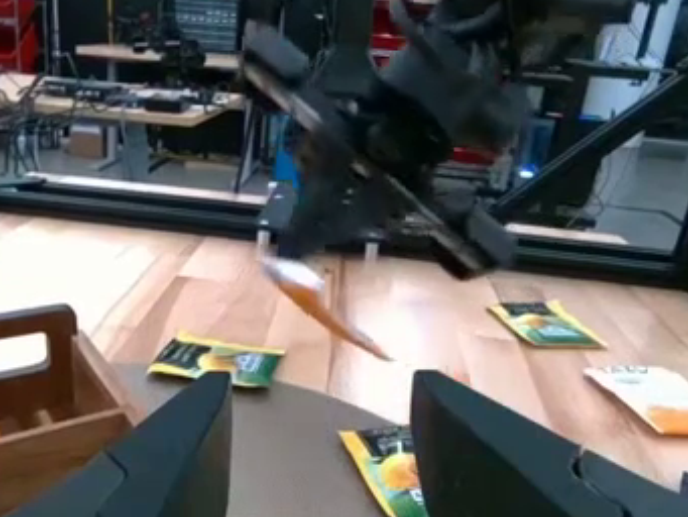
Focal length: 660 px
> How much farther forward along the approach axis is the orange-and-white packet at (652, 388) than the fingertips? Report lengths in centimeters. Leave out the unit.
28.6
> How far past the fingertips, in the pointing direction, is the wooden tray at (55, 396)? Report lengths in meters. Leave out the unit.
0.200
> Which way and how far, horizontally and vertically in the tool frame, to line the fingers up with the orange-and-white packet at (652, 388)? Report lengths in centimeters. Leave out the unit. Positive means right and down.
[24.5, 15.2]
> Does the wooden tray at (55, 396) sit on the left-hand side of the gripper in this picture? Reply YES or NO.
YES
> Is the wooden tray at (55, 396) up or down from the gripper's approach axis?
down
